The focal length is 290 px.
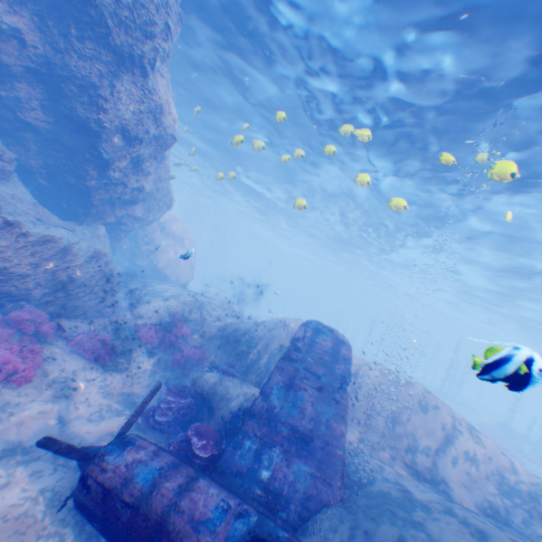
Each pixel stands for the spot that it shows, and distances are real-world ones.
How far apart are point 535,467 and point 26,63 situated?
36.1 meters

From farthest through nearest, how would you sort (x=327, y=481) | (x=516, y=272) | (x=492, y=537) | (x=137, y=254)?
(x=516, y=272) > (x=137, y=254) > (x=327, y=481) > (x=492, y=537)

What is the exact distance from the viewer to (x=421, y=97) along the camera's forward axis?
10388 millimetres

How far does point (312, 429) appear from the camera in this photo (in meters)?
6.99

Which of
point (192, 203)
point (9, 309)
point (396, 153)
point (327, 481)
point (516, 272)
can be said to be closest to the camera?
point (327, 481)

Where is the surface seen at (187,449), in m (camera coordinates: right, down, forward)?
(-1.81, 3.88, 6.25)

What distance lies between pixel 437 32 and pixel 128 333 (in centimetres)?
1461

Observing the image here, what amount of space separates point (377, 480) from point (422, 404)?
399cm

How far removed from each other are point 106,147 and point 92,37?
2.93 metres

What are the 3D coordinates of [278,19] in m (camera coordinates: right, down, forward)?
(0.25, -8.51, 9.93)

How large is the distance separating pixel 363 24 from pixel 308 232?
29852 mm

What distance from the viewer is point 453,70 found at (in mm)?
8924

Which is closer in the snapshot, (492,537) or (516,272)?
(492,537)

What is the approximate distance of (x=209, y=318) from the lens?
589 inches

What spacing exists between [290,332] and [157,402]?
6.01 meters

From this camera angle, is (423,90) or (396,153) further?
(396,153)

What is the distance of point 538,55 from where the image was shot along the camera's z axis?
756cm

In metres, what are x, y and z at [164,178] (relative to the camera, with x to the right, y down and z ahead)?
(-5.60, -4.83, 15.32)

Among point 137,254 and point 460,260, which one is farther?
point 460,260

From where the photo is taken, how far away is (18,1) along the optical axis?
7.95m

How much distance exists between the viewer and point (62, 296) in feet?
33.3

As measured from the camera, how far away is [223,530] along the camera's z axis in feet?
13.9

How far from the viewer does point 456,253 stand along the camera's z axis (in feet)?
75.9
